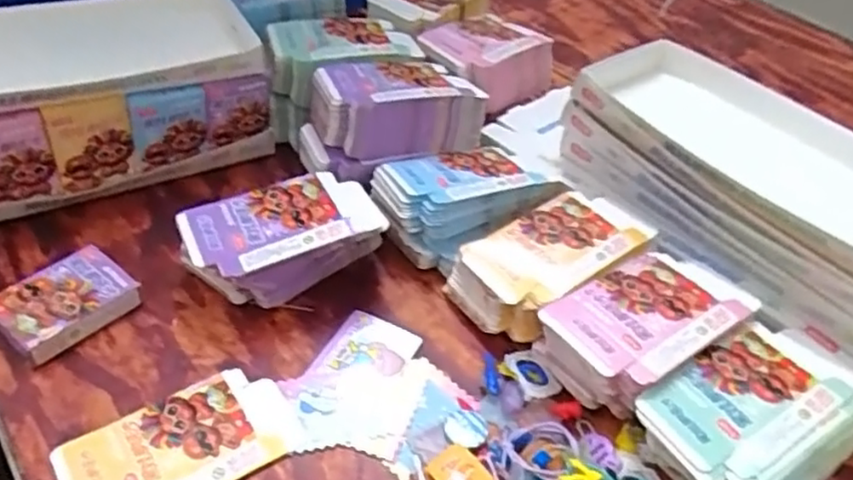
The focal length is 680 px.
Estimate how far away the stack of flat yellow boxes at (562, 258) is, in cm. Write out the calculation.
Edges: (469, 318), (608, 201)
Physical size ≈ 15.7 cm
Size in the image = √((608 − 469)² + (318 − 201)²) = 182 px
Depth = focal length × physical size / size in the image = 680 × 15.7 / 182 = 58.7 cm
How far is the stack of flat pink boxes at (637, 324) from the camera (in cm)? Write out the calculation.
Edges: (562, 386), (702, 267)
Physical size ≈ 14.4 cm
Size in the image = √((702 − 562)² + (386 − 267)²) = 184 px
Depth = focal length × physical size / size in the image = 680 × 14.4 / 184 = 53.2 cm
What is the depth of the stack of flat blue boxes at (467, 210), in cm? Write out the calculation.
Edges: (402, 250), (523, 161)
Physical size ≈ 13.9 cm
Size in the image = √((523 − 402)² + (250 − 161)²) = 150 px
Depth = focal length × physical size / size in the image = 680 × 13.9 / 150 = 63.0 cm
